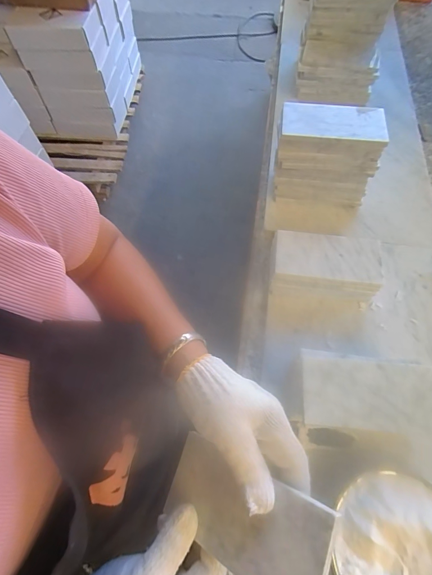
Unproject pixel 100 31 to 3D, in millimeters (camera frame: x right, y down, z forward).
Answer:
(-435, -965, 1211)

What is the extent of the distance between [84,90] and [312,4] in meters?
1.000

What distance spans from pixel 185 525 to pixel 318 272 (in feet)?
1.105

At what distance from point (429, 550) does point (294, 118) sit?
1.799ft

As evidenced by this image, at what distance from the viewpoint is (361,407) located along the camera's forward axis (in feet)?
1.163

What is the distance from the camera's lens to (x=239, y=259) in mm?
1403

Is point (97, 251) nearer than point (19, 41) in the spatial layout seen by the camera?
Yes

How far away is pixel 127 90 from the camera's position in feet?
4.995

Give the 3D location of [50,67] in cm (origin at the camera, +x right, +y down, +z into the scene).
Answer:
(-62.4, -83.3, 121.8)

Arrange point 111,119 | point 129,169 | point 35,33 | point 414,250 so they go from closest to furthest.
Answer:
point 414,250
point 35,33
point 111,119
point 129,169

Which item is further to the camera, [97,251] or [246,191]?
[246,191]

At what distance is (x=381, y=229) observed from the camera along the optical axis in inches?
22.07

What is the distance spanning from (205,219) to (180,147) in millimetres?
490

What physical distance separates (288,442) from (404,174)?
0.575 meters

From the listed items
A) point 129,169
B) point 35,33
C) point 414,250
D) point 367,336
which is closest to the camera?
point 367,336

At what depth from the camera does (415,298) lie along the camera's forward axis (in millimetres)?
500

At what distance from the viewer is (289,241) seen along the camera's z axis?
48.2cm

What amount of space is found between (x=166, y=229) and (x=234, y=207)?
340 mm

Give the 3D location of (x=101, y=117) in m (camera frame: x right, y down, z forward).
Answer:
(-0.490, -0.731, 1.379)

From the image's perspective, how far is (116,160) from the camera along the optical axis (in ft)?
4.817

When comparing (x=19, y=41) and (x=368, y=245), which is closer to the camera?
(x=368, y=245)

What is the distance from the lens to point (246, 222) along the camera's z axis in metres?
1.486

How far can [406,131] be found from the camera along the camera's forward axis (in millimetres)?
668
